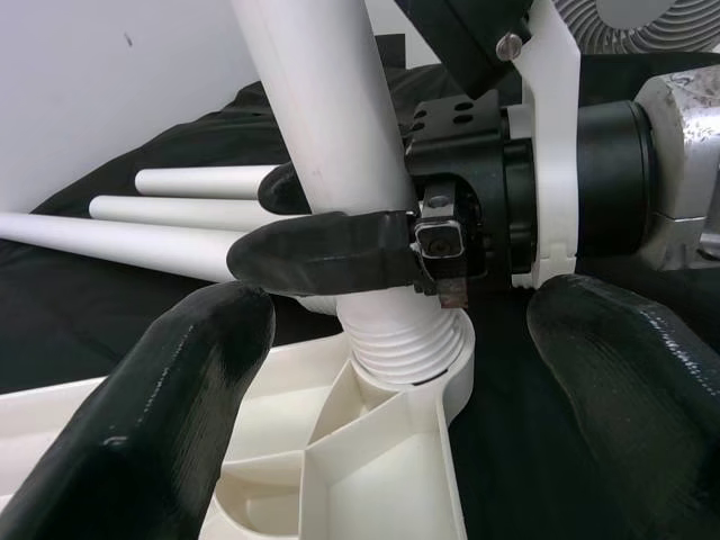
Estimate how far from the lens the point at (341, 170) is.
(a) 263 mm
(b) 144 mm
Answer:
(b) 144 mm
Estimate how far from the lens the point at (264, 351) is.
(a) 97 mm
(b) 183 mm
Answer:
(a) 97 mm
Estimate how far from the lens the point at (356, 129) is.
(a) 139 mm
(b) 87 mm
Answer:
(a) 139 mm
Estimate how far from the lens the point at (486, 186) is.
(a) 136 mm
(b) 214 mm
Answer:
(a) 136 mm
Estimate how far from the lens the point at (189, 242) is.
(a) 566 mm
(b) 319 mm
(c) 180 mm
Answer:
(b) 319 mm
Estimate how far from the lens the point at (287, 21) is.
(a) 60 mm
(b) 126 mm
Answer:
(b) 126 mm
